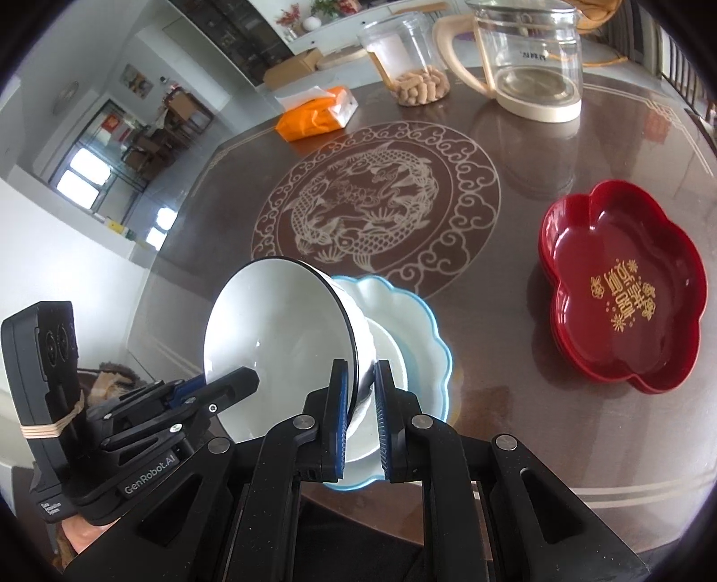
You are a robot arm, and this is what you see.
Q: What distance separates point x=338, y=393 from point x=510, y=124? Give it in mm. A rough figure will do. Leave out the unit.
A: 388
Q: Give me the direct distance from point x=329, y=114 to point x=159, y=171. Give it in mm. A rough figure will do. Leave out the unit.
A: 4994
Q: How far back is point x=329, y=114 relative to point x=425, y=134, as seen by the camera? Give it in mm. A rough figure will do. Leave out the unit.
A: 70
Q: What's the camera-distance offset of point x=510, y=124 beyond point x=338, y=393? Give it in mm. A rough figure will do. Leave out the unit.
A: 183
